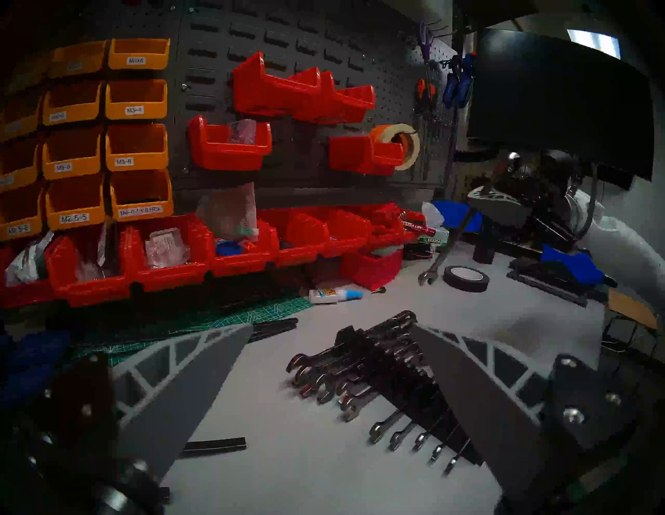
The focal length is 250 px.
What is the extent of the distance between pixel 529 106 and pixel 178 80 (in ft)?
2.911

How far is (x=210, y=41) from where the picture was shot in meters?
0.387

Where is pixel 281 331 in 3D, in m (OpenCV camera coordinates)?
(-0.081, 0.117, 0.401)

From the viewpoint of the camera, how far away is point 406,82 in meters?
0.692

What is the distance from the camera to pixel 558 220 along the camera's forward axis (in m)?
0.237

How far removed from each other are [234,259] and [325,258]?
37.4 cm

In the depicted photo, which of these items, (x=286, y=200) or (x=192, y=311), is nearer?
(x=192, y=311)

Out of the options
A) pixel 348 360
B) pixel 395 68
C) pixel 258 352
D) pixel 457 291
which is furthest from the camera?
pixel 395 68

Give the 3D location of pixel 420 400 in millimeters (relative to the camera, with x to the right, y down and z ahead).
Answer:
(96, 153, 257)

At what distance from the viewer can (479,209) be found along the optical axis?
0.775 feet

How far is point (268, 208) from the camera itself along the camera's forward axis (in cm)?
57.7

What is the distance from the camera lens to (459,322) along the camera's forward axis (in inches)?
18.10

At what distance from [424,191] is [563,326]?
620 millimetres

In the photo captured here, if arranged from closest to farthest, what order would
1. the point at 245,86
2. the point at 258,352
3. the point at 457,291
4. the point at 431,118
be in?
the point at 258,352 < the point at 245,86 < the point at 457,291 < the point at 431,118

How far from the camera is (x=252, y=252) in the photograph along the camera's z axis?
1.338 feet

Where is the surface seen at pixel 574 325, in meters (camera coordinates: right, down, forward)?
(0.522, 0.144, 0.450)

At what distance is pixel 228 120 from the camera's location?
46.0 cm

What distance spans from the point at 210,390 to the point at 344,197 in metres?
0.659

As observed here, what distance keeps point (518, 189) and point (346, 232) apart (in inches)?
13.63

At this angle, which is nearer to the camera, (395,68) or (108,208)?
(108,208)

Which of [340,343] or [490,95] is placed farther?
[490,95]

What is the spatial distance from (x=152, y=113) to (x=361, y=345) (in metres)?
0.451

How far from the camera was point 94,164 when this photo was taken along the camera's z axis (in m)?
0.297
